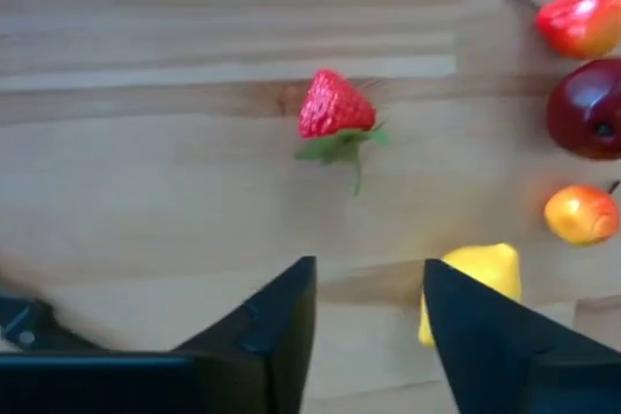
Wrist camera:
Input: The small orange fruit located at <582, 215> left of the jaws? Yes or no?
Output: no
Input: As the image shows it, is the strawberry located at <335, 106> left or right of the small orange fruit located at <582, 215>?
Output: left
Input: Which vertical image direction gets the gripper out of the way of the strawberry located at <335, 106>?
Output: down
